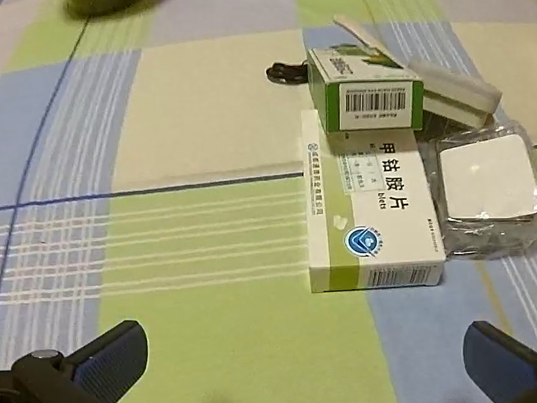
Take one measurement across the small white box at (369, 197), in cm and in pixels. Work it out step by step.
Real size ≈ 6.9 cm
Edge pixels: (306, 202), (429, 194)
Size in the image = √((429 − 306)² + (202 − 194)²) = 123 px
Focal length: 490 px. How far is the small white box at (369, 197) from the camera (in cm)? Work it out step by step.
Distance from the camera = focal length × real size ÷ size in the image = 490 × 6.9 ÷ 123 = 27.5 cm
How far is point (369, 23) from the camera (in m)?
0.429
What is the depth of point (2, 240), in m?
0.272
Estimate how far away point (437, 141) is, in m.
0.300
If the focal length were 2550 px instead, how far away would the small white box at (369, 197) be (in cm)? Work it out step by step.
Distance from the camera = focal length × real size ÷ size in the image = 2550 × 6.9 ÷ 123 = 143.0 cm
